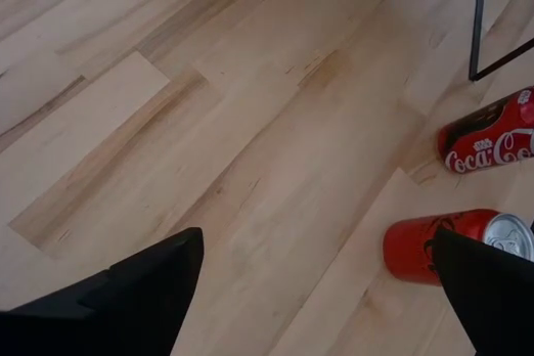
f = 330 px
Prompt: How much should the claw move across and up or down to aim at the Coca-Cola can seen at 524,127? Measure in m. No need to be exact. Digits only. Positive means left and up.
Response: -0.20, 0.01

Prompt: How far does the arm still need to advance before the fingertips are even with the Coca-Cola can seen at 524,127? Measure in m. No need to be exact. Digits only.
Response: 0.20

